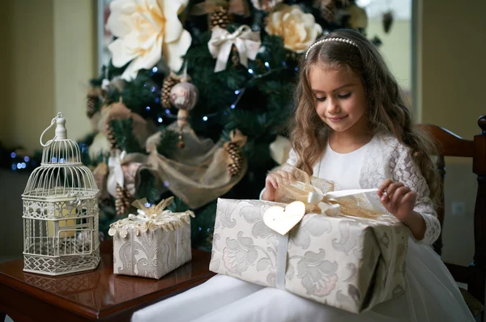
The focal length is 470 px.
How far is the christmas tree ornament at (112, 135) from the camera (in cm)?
189.6
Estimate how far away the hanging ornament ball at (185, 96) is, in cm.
176.8
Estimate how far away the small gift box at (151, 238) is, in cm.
118.3
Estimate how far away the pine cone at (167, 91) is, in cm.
186.3
